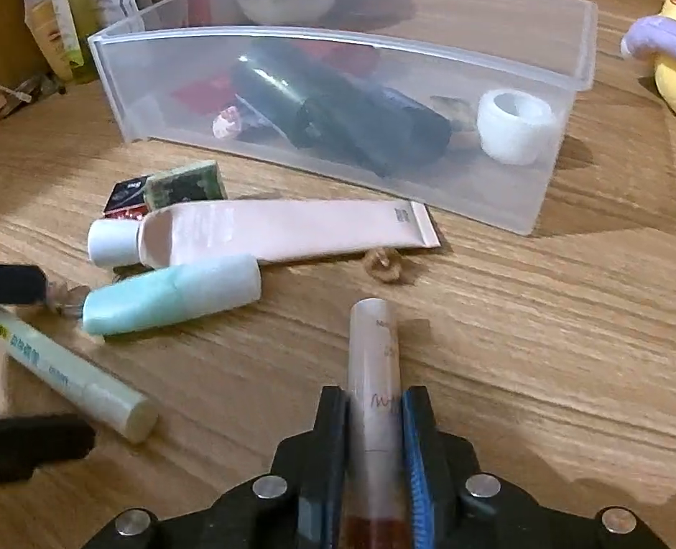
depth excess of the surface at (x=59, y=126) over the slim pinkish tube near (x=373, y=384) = 193 millimetres
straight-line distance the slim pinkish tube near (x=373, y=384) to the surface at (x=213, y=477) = 56 millimetres
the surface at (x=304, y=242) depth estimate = 169 millimetres
